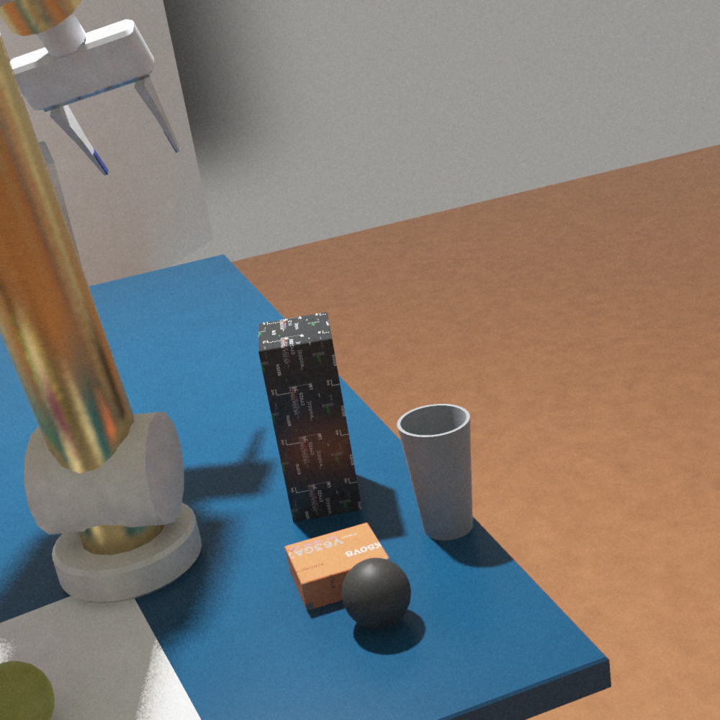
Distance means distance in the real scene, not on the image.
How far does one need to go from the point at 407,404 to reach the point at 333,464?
2484 millimetres

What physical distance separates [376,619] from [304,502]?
21.9cm

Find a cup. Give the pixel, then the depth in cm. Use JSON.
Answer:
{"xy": [440, 467], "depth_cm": 92.2}

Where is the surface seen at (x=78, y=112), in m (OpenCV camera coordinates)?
(-1.304, -1.147, 4.824)

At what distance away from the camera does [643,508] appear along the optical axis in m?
2.678

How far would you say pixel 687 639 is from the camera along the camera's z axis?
218.8 centimetres

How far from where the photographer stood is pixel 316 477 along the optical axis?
1015 millimetres

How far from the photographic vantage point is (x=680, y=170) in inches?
228.30

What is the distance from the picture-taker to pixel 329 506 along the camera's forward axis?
1028 millimetres

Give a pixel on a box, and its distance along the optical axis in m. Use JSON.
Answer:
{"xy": [309, 416], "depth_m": 0.991}

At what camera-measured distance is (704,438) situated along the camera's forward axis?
9.741ft

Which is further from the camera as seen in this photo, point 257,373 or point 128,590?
point 257,373

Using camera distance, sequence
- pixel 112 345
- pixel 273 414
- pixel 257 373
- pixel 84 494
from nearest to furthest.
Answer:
pixel 84 494
pixel 273 414
pixel 257 373
pixel 112 345

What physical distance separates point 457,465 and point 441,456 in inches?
0.79

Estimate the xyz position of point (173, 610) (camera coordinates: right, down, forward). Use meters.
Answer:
(-0.165, 0.222, 0.922)

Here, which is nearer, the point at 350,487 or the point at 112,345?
the point at 350,487

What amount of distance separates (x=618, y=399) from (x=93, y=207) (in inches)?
109.55

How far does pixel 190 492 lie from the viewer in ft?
3.687

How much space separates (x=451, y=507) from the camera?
37.11 inches
